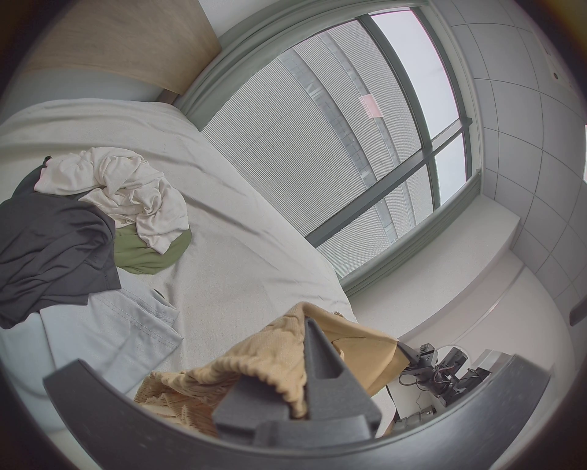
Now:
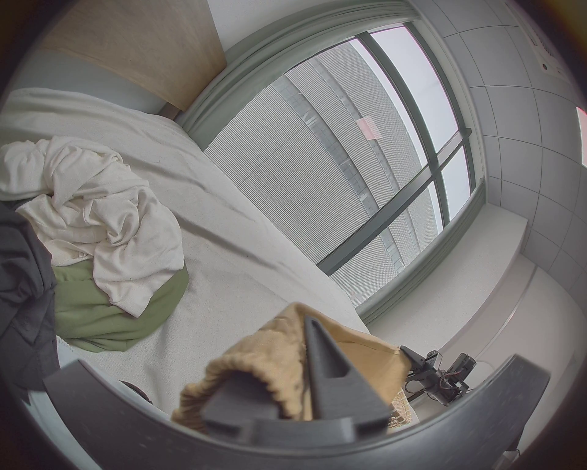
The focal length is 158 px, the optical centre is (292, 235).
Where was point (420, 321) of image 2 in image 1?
[403, 296]
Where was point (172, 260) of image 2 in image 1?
[181, 224]
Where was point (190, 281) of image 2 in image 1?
[193, 238]
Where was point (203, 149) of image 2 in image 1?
[200, 129]
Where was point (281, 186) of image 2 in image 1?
[275, 161]
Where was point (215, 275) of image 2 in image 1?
[210, 235]
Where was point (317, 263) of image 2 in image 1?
[306, 236]
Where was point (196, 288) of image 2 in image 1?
[196, 242]
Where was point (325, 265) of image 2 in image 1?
[314, 236]
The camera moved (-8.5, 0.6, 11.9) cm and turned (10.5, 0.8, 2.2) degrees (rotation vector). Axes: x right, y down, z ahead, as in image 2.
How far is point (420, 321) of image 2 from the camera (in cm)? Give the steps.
Same point in image 1: (403, 296)
Lens distortion: too large to triangulate
Depth ≈ 134.5 cm
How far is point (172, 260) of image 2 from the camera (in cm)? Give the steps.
Same point in image 1: (181, 224)
Lens distortion: too large to triangulate
Depth ≈ 18.7 cm
